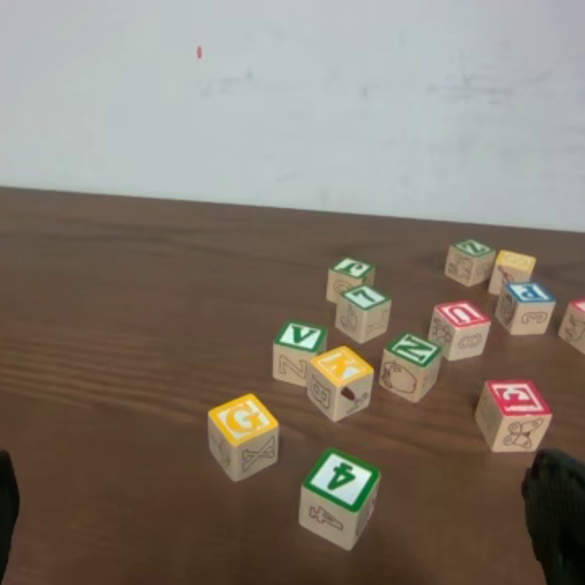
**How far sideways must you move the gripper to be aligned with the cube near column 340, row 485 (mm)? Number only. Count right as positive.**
36

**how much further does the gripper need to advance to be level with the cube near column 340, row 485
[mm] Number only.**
118

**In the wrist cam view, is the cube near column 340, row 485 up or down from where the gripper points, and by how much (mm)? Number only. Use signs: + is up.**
-124

